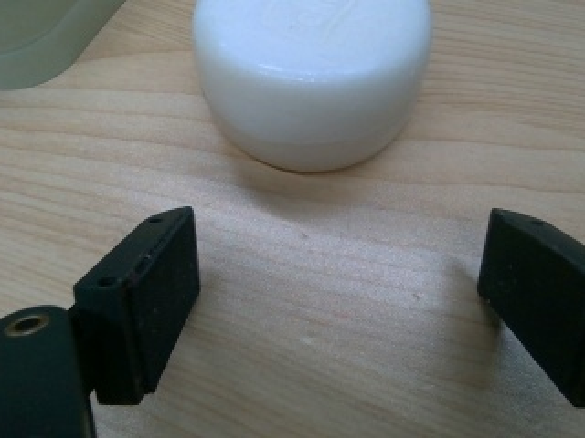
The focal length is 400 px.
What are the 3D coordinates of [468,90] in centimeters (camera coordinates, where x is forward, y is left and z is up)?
(13.5, -6.1, 4.5)

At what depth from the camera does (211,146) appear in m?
0.12

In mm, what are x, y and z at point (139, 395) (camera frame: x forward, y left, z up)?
(65, 25, -29)

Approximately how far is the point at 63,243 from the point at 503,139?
136 mm

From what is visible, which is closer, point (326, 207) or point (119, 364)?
point (119, 364)

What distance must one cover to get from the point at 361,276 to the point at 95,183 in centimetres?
8.2

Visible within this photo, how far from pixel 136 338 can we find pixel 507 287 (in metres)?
0.07

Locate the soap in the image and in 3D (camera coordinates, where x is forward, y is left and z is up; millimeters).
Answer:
[313,77], at (91, -5, 32)

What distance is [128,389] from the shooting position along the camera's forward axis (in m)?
0.06

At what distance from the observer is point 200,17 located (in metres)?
0.10

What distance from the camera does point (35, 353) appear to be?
0.174ft

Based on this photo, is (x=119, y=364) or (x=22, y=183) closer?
(x=119, y=364)

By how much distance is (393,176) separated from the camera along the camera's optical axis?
0.12 meters

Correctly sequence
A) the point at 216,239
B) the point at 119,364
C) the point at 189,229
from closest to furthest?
the point at 119,364
the point at 189,229
the point at 216,239

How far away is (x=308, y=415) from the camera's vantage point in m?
0.09

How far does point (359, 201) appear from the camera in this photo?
115 millimetres

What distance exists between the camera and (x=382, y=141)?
111 millimetres

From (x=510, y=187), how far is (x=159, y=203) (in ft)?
0.34
